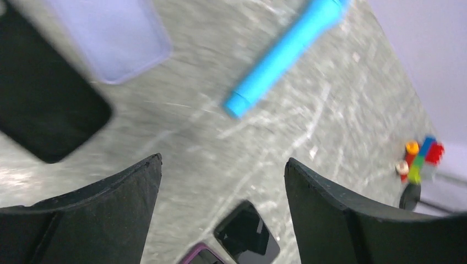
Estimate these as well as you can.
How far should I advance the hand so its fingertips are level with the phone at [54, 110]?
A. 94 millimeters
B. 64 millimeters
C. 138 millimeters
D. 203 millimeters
B
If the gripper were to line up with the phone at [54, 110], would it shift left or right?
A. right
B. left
B
